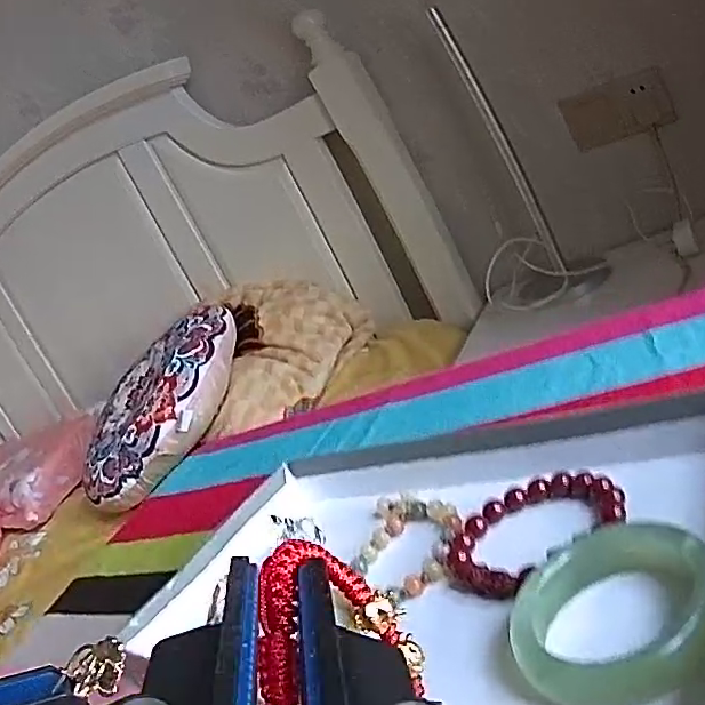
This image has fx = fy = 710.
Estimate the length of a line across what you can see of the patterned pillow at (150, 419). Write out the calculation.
True size ≈ 35.4 cm
Endpoints: (85, 490), (235, 327)
Size in pixels = √((235 − 85)² + (490 − 327)²) = 222 px
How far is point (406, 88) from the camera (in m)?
1.058
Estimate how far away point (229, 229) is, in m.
1.303
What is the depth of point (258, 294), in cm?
127.3
